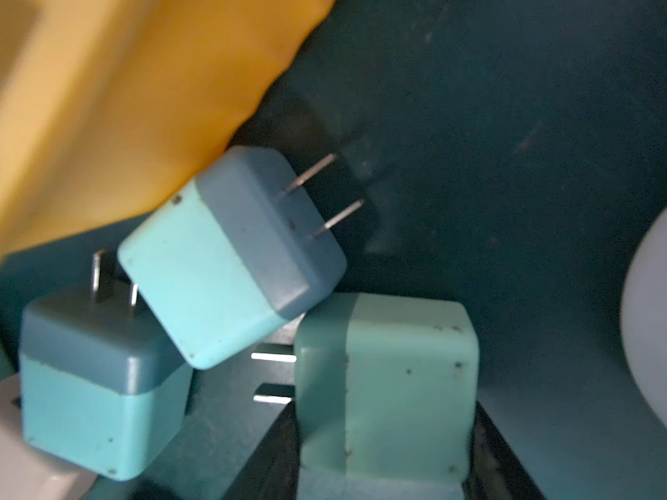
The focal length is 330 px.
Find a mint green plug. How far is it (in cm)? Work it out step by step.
Position in the image: (388, 354)
Edge pixels: (295, 380), (475, 393)
Size in pixels = √((475 - 295)² + (393 - 380)²) = 180 px
Real size ≈ 4.5 cm
Distance = focal length · real size / size in pixels = 330 · 4.5 / 180 = 8.2 cm
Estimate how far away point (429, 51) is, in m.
0.088
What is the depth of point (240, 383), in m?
0.115
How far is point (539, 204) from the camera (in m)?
0.092
